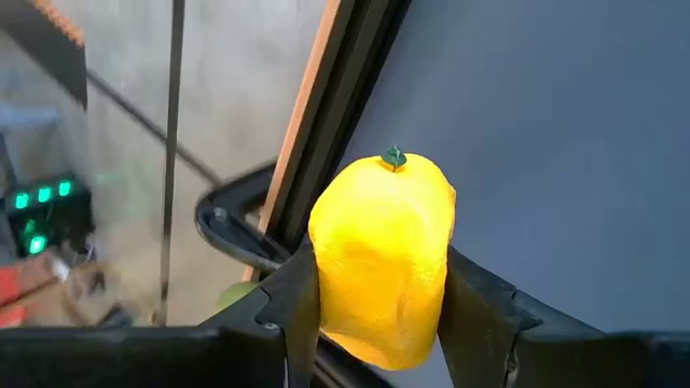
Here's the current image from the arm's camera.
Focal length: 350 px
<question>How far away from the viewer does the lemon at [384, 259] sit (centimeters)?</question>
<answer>Roughly 8.1 cm from the viewpoint.</answer>
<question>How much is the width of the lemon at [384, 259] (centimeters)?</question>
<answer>3.3 cm, roughly.</answer>
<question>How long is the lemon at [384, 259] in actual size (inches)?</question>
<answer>Best guess, 2.3 in.</answer>
